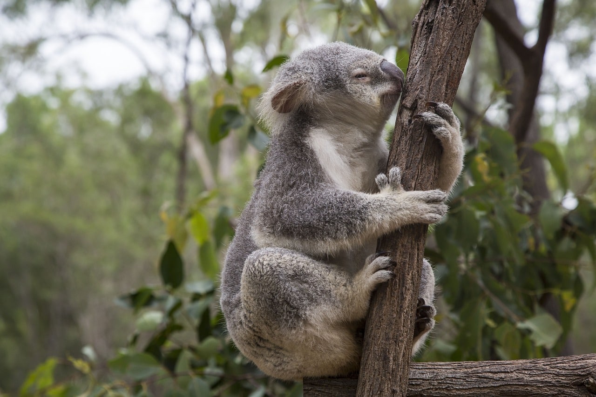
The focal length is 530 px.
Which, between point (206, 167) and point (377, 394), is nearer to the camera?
point (377, 394)

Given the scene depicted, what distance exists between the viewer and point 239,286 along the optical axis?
96.3 inches

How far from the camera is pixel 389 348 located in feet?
6.05

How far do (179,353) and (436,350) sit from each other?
6.17 ft

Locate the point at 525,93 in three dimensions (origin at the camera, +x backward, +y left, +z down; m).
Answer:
(-3.99, -1.72, -0.79)

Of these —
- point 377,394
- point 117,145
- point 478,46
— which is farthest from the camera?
point 117,145

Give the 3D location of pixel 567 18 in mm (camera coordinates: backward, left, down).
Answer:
(-7824, -3998, -2670)

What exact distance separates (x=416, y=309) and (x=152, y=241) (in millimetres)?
13971

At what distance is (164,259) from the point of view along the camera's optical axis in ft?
12.7

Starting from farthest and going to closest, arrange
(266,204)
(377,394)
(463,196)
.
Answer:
(463,196) → (266,204) → (377,394)

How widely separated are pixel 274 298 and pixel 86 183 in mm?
13846

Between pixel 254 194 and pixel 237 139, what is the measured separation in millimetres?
9100

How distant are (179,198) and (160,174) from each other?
8.35 meters

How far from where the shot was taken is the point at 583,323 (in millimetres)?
13172

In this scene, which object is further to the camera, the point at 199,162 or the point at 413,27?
the point at 199,162

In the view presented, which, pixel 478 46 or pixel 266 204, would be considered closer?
pixel 266 204

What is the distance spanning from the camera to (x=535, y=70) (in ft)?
12.7

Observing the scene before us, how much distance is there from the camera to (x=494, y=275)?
13.9ft

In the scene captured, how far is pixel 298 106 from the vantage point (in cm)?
252

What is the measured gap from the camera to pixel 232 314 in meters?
2.41

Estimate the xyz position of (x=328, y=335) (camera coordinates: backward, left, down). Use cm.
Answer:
(-211, -12, 55)

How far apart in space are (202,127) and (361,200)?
13.2 meters

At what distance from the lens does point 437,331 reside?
4.46 metres
